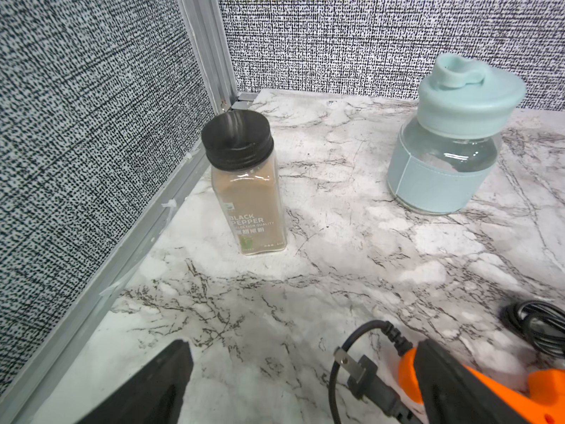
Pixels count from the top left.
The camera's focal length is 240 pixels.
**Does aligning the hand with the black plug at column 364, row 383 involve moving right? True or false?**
True

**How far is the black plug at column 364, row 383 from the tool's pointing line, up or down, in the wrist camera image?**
42 millimetres down

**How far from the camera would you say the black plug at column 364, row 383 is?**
~125 millimetres

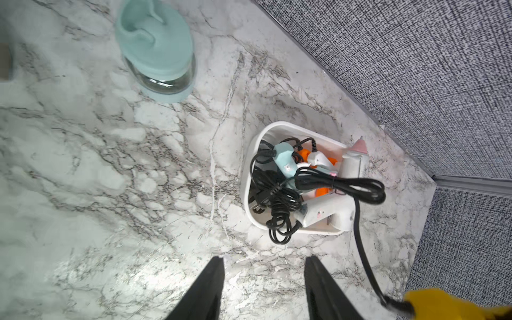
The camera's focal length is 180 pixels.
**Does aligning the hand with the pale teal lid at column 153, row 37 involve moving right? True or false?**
False

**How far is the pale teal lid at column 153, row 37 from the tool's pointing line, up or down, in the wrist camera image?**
110 millimetres up

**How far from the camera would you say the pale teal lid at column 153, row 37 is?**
~163 millimetres

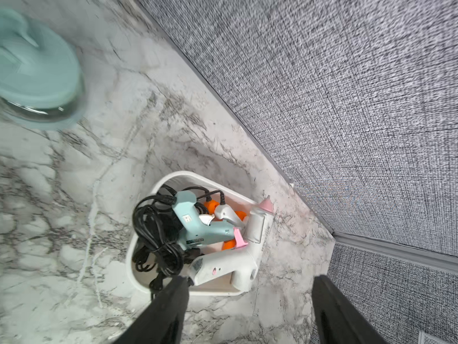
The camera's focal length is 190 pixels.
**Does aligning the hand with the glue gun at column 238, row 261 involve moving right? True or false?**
False

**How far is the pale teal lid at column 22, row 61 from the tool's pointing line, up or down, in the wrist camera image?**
94 millimetres up

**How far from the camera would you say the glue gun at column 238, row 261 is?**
~316 millimetres

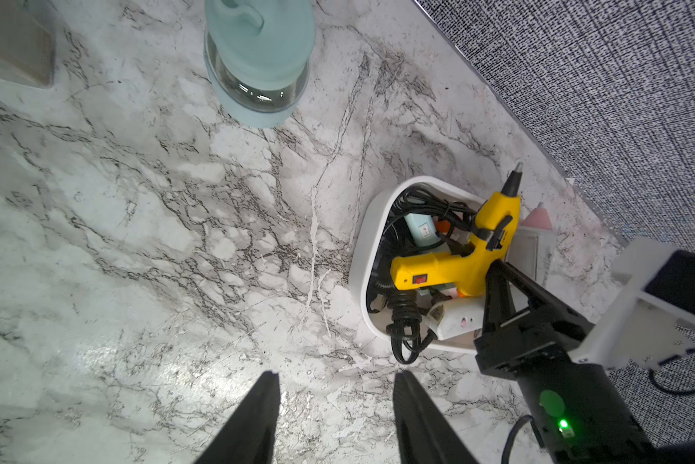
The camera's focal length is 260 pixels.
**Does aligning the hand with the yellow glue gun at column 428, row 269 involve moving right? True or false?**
True

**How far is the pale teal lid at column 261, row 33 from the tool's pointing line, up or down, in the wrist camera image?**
120 millimetres up

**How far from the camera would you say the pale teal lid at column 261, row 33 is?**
~155 millimetres

